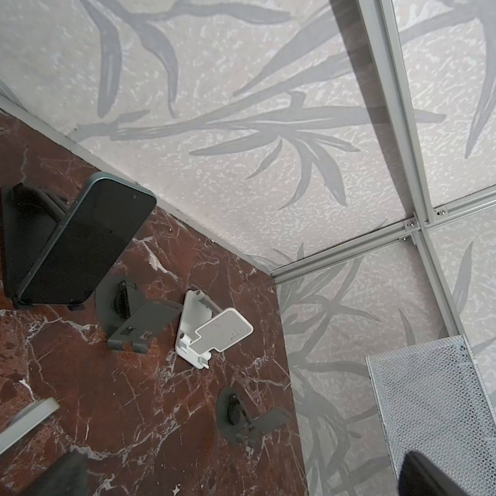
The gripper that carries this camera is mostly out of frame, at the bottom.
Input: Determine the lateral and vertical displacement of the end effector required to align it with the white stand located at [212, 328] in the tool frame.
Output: 0.039m to the left and 0.197m down
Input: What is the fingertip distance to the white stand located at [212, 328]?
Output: about 0.407m
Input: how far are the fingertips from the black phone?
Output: about 0.269m
